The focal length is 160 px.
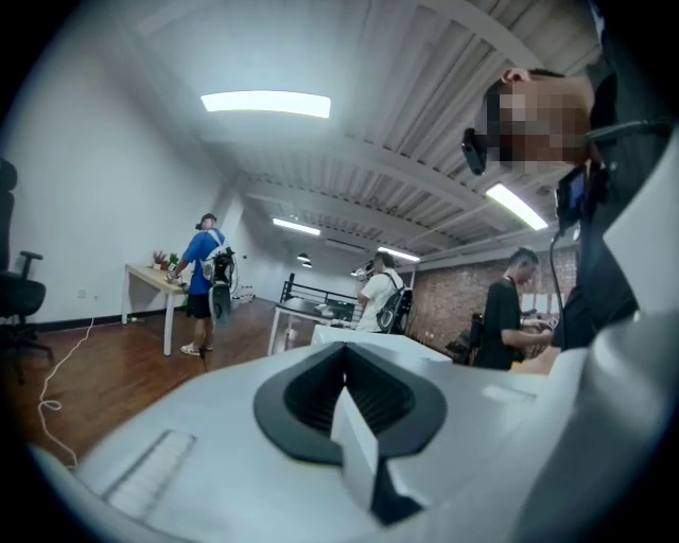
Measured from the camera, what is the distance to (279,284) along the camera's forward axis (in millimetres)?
4677

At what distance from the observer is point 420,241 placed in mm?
3167

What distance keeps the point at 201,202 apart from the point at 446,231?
4614 millimetres

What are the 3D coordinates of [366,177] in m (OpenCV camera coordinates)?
(0.397, -1.339, 2.132)

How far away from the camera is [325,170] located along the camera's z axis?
214.5cm

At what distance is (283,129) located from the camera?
4.524 feet

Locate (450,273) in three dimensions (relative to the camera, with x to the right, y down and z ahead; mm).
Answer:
(2724, 96, 3468)

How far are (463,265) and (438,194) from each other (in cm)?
232.8

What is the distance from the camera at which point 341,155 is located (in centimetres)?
148.6

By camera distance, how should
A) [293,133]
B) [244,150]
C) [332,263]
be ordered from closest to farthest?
[293,133], [244,150], [332,263]

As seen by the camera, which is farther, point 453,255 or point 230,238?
point 453,255

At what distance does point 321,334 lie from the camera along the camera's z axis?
0.483 m

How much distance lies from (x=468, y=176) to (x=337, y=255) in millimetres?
3776

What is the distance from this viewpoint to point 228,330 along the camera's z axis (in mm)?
2197

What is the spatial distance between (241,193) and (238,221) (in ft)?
1.807

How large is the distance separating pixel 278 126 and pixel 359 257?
3898mm

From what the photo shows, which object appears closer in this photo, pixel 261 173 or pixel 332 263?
pixel 261 173

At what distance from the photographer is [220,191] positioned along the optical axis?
2250 mm

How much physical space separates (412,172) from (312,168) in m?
1.421

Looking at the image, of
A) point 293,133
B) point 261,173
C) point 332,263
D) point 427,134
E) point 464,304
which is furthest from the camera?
point 332,263

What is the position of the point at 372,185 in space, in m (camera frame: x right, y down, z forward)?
(0.516, -1.294, 2.262)

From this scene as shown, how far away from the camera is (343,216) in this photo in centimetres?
288.3
